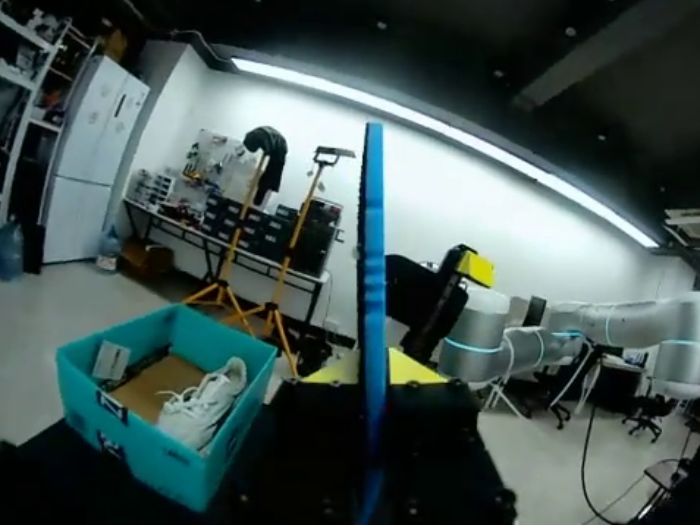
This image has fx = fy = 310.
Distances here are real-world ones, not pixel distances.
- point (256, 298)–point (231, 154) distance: 159.0cm
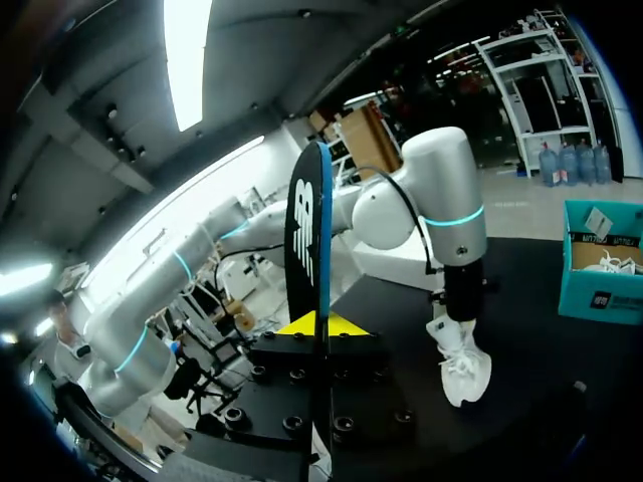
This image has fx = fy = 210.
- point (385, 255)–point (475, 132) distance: 346.5cm
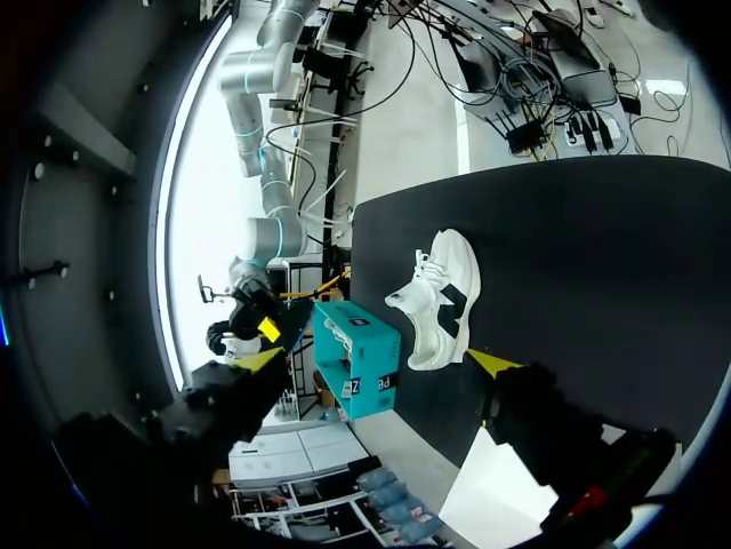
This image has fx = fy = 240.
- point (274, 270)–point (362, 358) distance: 249.2cm
